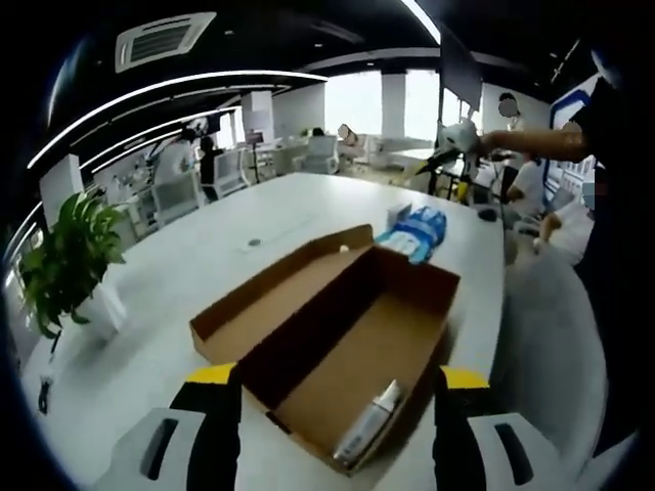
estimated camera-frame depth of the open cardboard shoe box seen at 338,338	32 centimetres
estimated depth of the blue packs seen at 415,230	51 centimetres
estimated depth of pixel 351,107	383 centimetres
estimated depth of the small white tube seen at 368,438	18 centimetres
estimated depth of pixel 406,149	374 centimetres
